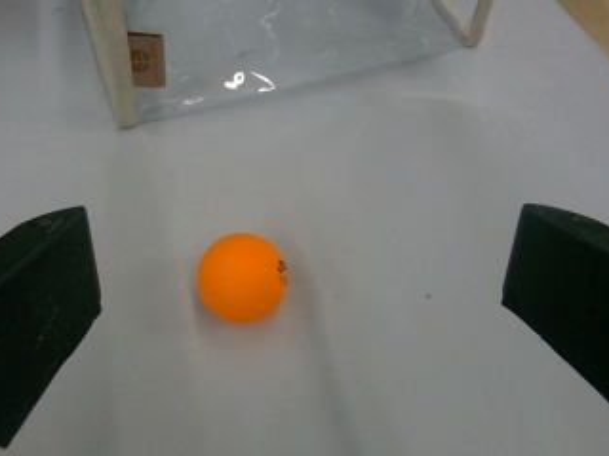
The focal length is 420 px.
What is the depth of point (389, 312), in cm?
20.1
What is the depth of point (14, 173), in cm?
23.0
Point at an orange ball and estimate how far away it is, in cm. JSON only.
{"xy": [242, 278], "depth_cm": 16.9}
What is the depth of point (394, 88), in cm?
27.0
